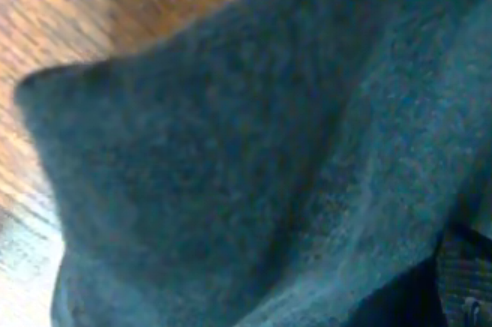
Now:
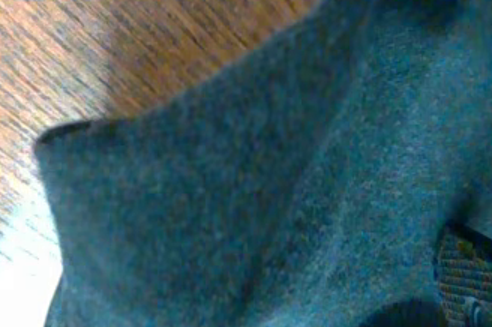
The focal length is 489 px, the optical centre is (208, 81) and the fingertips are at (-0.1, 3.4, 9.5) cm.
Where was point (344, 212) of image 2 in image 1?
[371, 170]
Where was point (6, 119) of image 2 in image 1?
[4, 74]
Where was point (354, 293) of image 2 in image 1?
[382, 256]
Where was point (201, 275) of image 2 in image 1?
[216, 241]
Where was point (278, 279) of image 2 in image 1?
[302, 244]
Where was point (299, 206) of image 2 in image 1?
[325, 163]
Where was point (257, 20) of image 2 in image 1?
out of view
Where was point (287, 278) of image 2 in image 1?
[312, 242]
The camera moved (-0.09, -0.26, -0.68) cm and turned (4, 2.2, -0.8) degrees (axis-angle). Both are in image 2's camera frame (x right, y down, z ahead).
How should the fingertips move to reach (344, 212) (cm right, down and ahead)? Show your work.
Match in image 1: (371, 170)
Lens distortion: small
Without the rotation = (371, 170) rotated by (-4, -2.2, 0.8) degrees = (351, 207)
Parallax in x = 351 - 344 = 7 px, too small to triangulate
Depth by eye: about 9.3 cm
Right of the camera = (x - centre x) * depth / focal length = (344 - 208) * 9.3 / 489 = 2.6 cm
Down from the camera = (y - centre y) * depth / focal length = (212 - 81) * 9.3 / 489 = 2.5 cm
Offset = (right, down, depth) - fingertips = (2.6, 2.5, 9.3) - (-0.1, 3.4, 9.5) = (2.7, -0.9, -0.2) cm
If I closed now, would that point be between the fingertips? maybe
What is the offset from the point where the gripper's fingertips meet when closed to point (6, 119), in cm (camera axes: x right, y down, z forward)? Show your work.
Match in image 1: (4, 74)
Lens distortion: small
Without the rotation = (4, 74) rotated by (-4, -2.2, 0.8) degrees = (-19, 105)
Parallax in x = -19 - 6 = -25 px
Pixels from centre = -19 - 208 = -227 px
Depth = (focal length * move right - pixels from centre * move ahead) / parallax = (489 * (-0.09) - (-227) * (-0.68)) / (-25) = (-44.01 - 154.36) / (-25) = -198.37 / (-25) = 7.9 cm
Right of the camera = (x - centre x) * depth / focal length = (6 - 208) * 7.9 / 489 = -3.3 cm
Down from the camera = (y - centre y) * depth / focal length = (119 - 81) * 7.9 / 489 = 0.6 cm
Offset = (right, down, depth) - fingertips = (-3.3, 0.6, 7.9) - (-0.1, 3.4, 9.5) = (-3.2, -2.8, -1.6) cm
If I closed now, would that point be between the fingertips? no
